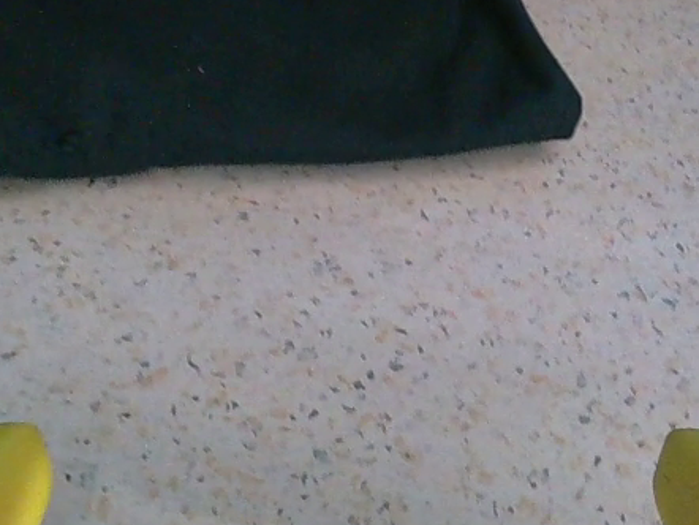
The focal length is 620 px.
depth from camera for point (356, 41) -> about 0.203 meters
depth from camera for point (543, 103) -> about 0.209 meters
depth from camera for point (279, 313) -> about 0.180 meters
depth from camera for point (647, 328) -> about 0.191 meters
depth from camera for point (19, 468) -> about 0.088 meters
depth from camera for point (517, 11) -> about 0.216 meters
